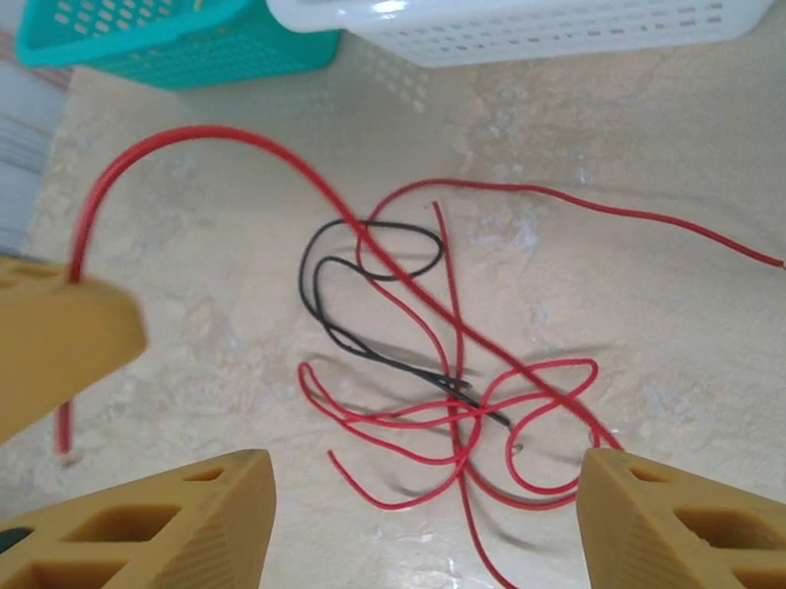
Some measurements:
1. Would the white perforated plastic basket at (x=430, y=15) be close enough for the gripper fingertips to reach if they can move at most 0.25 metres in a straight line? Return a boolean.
True
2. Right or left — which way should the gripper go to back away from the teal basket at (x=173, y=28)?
Right.
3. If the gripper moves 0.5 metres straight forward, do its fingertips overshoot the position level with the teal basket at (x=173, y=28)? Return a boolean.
True
